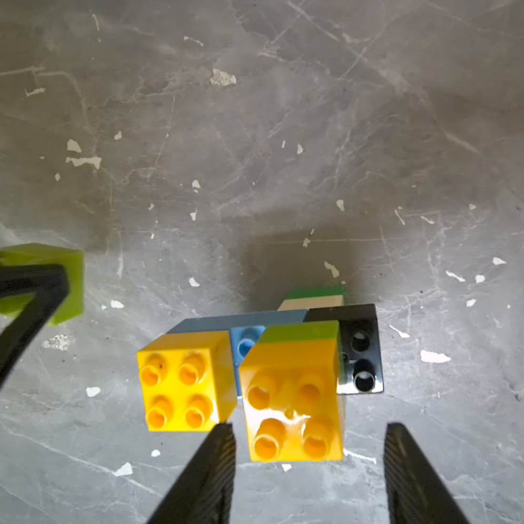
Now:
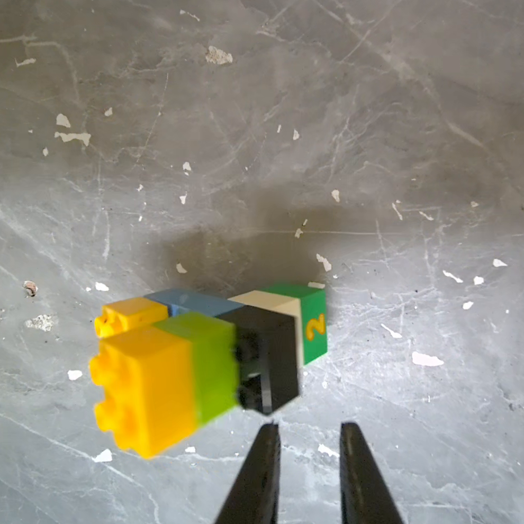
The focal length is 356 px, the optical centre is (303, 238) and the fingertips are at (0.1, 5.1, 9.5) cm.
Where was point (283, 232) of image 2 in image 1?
[292, 242]
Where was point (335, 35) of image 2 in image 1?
[333, 54]
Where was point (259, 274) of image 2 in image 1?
[269, 284]
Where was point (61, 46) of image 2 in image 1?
[69, 75]
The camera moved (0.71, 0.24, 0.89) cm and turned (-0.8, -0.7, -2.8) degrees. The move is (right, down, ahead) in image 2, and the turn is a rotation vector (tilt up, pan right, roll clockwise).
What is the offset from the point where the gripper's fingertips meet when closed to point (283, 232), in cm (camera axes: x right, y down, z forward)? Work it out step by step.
In image 1: (292, 242)
Lens distortion: small
Corrected for the turn = (292, 242) rotated by (0.8, 0.7, 2.8) degrees = (296, 237)
Parallax in x = 296 - 283 = 13 px
Pixels from centre = 296 - 303 = -7 px
Depth = (focal length * move right - pixels from centre * move ahead) / parallax = (356 * 0.71 - (-7) * 0.89) / 13 = (252.76 - (-6.23)) / 13 = 258.99 / 13 = 19.9 cm
Right of the camera = (x - centre x) * depth / focal length = (283 - 303) * 19.9 / 356 = -1.1 cm
Down from the camera = (y - centre y) * depth / focal length = (232 - 238) * 19.9 / 356 = -0.3 cm
Offset = (right, down, depth) - fingertips = (-1.1, -0.3, 19.9) - (0.1, 5.1, 9.5) = (-1.2, -5.4, 10.4) cm
Would the fingertips close on that exact spot? no
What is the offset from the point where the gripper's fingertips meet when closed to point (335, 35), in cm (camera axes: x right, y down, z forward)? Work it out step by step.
In image 1: (333, 54)
Lens distortion: small
Corrected for the turn = (333, 54) rotated by (0.8, 0.7, 2.8) degrees = (347, 49)
Parallax in y = 49 - 35 = 14 px
Pixels from centre = 49 - 238 = -189 px
Depth = (focal length * move down - pixels from centre * move ahead) / parallax = (356 * 0.24 - (-189) * 0.89) / 14 = (85.44 - (-168.21)) / 14 = 253.65 / 14 = 18.1 cm
Right of the camera ~ 1.6 cm
Down from the camera ~ -9.6 cm
Offset = (right, down, depth) - fingertips = (1.6, -9.6, 18.1) - (0.1, 5.1, 9.5) = (1.5, -14.7, 8.6) cm
Would the fingertips close on that exact spot? no
